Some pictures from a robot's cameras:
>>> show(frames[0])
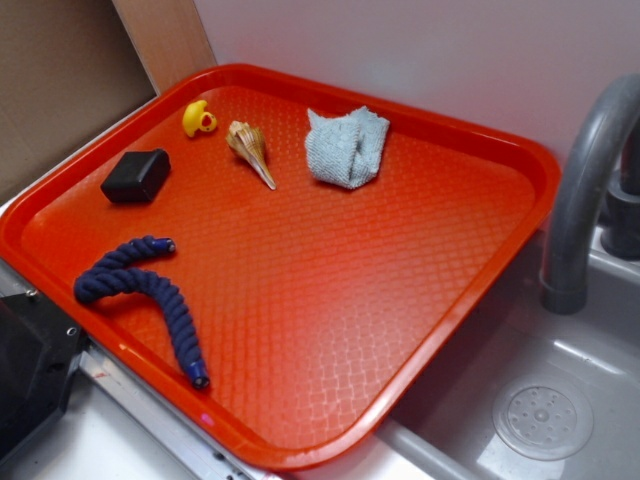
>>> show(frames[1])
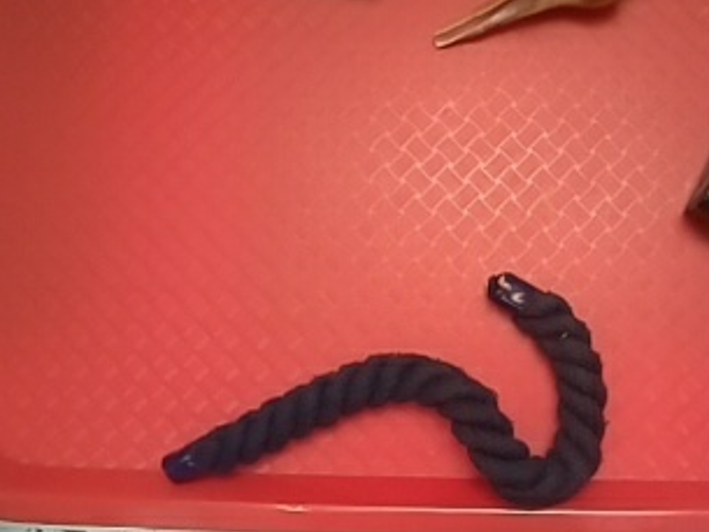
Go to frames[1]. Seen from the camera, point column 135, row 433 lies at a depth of twenty-seven centimetres.
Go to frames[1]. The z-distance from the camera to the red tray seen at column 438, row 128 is twenty-seven centimetres.
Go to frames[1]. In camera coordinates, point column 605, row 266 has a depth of twenty-six centimetres.
